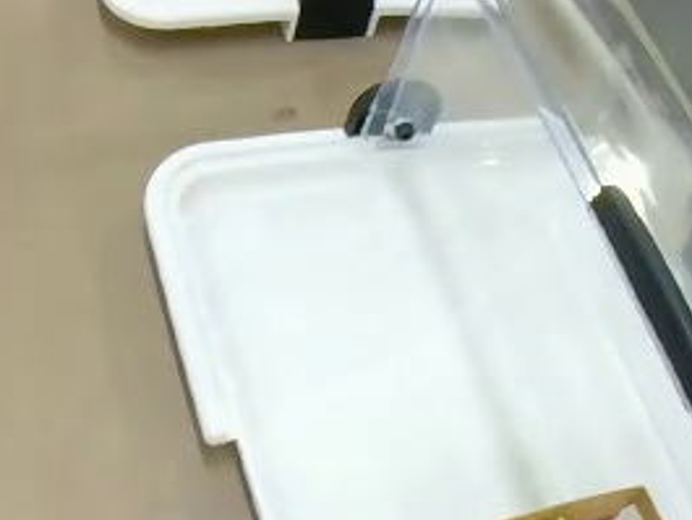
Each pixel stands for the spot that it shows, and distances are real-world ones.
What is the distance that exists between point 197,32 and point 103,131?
0.359 ft

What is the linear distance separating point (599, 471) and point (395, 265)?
16.5 cm

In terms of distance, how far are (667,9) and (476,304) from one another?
2.125 metres

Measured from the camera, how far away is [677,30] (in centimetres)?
234.6

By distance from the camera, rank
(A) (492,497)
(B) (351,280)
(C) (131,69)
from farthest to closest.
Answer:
1. (C) (131,69)
2. (B) (351,280)
3. (A) (492,497)

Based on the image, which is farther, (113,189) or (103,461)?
(113,189)

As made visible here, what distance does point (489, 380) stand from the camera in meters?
0.514

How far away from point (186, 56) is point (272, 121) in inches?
3.09

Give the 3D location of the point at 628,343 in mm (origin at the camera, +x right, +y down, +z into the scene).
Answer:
(168, 49, 547)

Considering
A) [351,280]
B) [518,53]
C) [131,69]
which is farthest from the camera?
[131,69]

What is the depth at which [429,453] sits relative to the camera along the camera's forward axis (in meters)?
0.481

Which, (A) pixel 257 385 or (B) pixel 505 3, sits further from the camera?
(A) pixel 257 385

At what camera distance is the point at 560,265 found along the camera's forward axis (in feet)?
1.876

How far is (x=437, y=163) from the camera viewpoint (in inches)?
23.41

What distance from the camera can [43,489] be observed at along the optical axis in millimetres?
437

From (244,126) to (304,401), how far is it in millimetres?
194

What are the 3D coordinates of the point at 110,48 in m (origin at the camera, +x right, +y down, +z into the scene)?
(-0.157, -0.142, 0.608)

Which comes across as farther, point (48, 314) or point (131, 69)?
point (131, 69)

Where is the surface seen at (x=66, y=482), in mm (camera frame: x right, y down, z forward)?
(-139, 106, 442)

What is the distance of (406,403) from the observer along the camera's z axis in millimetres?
495

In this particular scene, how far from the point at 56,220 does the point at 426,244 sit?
0.710 ft

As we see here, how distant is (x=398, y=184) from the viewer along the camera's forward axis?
57.7 centimetres

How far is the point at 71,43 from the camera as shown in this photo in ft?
1.983
